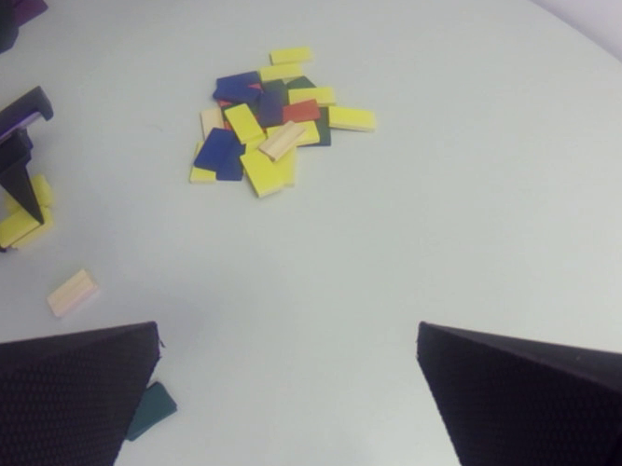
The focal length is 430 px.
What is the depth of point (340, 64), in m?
0.42
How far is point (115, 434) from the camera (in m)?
0.09
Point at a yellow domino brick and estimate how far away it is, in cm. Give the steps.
Location: (357, 120)
Endpoints: (329, 116), (375, 121)
Apparent span = sqrt((375 - 329)^2 + (121 - 116)^2) = 46 px
Actual span: about 4.1 cm
Depth = focal length * actual span / apparent span = 430 * 4.1 / 46 = 38.3 cm
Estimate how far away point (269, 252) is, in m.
0.31
